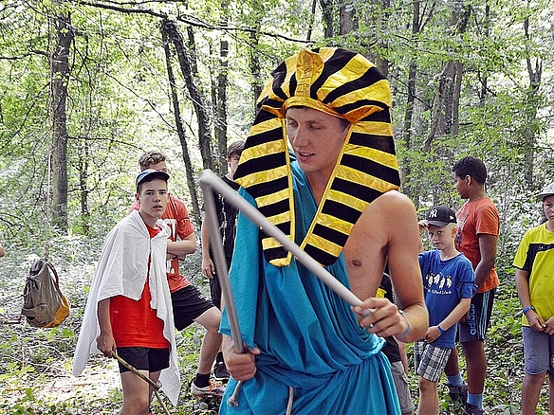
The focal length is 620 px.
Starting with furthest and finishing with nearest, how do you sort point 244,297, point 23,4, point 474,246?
point 23,4
point 474,246
point 244,297

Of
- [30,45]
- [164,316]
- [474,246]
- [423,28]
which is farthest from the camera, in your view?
[423,28]

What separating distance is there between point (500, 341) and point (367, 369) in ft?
20.2

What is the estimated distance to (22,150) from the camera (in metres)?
10.8

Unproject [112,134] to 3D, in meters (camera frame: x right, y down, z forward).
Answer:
(-3.62, -1.62, 13.61)

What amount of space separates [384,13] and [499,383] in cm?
590

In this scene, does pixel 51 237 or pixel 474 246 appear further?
pixel 51 237

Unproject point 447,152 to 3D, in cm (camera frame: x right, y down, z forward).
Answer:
(387, -126, 1417)

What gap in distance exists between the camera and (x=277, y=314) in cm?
201

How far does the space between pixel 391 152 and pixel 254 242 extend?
22.8 inches

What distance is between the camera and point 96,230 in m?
13.6

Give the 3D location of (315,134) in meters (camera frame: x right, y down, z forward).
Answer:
(0.13, -0.26, 2.18)

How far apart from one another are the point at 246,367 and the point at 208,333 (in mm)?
3573

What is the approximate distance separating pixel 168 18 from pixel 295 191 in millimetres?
8506

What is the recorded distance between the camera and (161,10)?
385 inches

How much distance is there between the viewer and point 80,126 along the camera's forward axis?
39.7 ft

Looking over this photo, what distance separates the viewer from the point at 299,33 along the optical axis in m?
11.5

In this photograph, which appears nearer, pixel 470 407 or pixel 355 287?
pixel 355 287

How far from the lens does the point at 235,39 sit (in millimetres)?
11100

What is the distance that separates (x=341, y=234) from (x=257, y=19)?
30.7 ft

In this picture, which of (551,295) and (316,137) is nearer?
(316,137)

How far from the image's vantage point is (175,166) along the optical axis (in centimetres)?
1807

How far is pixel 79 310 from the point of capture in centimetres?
911
